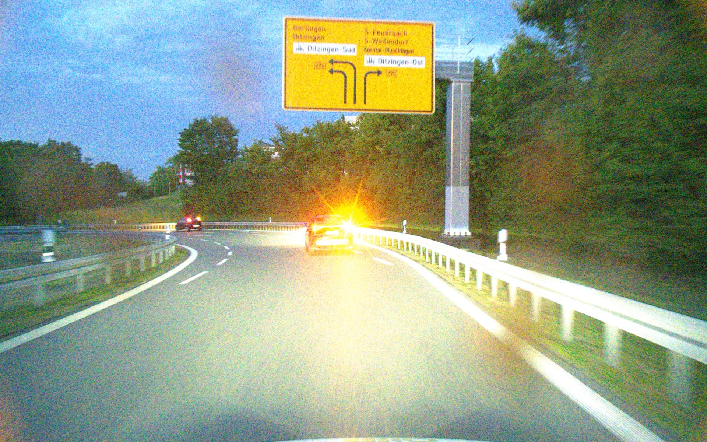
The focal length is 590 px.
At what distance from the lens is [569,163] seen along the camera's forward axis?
1871 centimetres

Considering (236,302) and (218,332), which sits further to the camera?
(236,302)

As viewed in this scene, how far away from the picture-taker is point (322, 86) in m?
23.3

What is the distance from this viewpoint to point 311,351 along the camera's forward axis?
270 inches

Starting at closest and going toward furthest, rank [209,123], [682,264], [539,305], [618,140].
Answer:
[539,305]
[682,264]
[618,140]
[209,123]

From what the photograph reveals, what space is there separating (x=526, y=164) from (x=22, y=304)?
17905mm

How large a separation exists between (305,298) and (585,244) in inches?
380

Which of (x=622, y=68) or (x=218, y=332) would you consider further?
(x=622, y=68)

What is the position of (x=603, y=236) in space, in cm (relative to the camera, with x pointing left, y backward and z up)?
(-648, -1579, -48)

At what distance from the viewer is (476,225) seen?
1096 inches

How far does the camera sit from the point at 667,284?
12.3 m

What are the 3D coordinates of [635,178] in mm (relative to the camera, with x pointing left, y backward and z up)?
(-7171, -15417, 974)

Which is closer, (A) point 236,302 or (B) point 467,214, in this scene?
(A) point 236,302

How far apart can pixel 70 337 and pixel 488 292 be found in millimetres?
7904

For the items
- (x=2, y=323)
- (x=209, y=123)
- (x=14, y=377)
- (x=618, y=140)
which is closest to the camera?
(x=14, y=377)

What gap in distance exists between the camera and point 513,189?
24.0 metres

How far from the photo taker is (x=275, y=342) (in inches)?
289

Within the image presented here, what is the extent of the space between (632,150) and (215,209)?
202 feet

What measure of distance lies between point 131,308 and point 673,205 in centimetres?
1140

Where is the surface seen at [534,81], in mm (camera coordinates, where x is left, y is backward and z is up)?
(-6569, -22257, 4854)

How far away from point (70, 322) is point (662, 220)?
42.7 feet

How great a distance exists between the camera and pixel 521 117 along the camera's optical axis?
22.6m

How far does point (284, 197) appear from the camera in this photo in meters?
61.4
